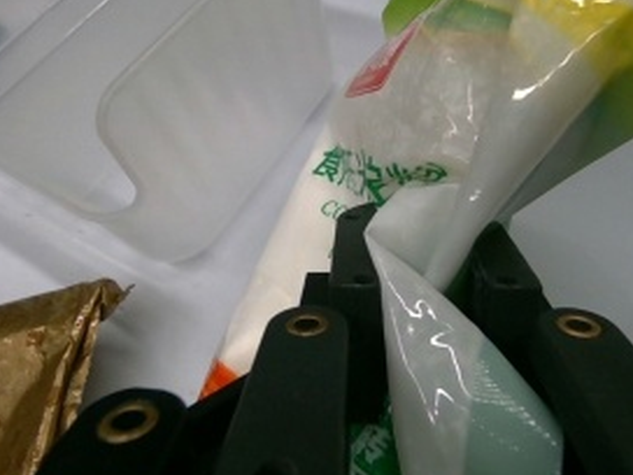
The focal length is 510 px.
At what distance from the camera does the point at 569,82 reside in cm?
8.4

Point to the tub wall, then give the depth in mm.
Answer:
[145, 89], 156 mm

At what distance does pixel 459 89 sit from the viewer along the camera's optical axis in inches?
4.32

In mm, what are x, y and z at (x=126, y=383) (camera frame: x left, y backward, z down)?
(72, -205, 56)

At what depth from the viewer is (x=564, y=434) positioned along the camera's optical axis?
0.06 m

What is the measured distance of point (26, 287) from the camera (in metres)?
0.24

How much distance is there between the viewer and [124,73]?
0.488ft

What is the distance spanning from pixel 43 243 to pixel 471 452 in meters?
0.25

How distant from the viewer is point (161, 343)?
209 mm

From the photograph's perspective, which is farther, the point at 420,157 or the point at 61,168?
the point at 61,168

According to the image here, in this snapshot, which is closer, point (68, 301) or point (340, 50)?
point (68, 301)

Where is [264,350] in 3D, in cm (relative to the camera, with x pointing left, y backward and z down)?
(0.7, -7.0, 1.5)

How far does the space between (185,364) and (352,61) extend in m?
0.17

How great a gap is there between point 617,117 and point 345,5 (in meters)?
0.23

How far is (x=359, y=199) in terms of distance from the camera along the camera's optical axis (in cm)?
13.9

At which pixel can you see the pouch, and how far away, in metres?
(482, 124), 0.095 metres

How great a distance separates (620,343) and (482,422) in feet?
0.07

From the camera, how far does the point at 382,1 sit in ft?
0.92

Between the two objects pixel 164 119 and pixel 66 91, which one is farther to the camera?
pixel 66 91
